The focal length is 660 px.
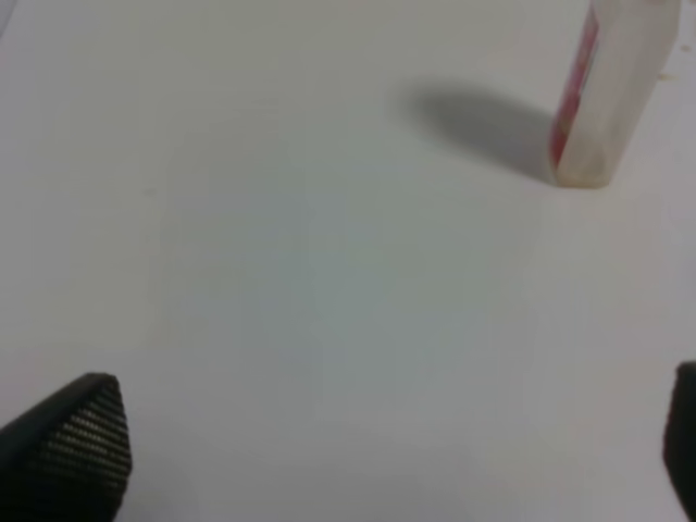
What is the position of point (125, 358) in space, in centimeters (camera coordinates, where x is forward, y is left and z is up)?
(37.3, 12.4, -5.7)

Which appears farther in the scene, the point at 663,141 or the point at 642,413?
the point at 663,141

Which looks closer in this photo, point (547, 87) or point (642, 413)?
point (642, 413)

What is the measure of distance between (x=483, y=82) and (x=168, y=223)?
0.266 metres

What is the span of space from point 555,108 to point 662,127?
78 millimetres

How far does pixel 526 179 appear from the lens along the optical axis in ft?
1.498

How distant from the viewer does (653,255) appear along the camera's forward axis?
417mm

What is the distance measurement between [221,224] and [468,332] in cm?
17.3

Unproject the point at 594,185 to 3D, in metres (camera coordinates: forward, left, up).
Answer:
(0.450, -0.167, 0.049)

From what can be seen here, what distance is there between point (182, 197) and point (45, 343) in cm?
12.7

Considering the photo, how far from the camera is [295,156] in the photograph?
1.546ft

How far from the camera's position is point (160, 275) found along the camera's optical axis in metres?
0.409

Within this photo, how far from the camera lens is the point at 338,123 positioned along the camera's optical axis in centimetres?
49.2

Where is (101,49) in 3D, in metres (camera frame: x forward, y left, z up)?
(0.551, 0.202, 0.172)

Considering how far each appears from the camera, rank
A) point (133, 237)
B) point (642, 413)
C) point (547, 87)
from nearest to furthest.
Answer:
point (642, 413), point (133, 237), point (547, 87)

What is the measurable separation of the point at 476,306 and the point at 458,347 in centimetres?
3.1

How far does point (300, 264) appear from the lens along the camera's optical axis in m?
0.413

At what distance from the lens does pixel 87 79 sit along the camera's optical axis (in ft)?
1.721

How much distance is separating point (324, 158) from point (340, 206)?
0.154 ft

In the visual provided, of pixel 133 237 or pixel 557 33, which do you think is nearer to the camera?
pixel 133 237

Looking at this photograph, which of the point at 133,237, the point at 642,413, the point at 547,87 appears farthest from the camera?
the point at 547,87

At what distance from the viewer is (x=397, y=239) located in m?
0.425

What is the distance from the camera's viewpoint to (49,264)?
0.415 meters
